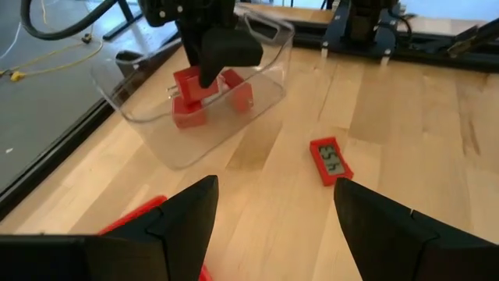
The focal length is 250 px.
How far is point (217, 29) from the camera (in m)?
0.28
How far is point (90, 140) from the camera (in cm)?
39.9
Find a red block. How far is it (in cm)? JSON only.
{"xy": [192, 93], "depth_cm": 36.3}
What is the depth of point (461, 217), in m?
0.27
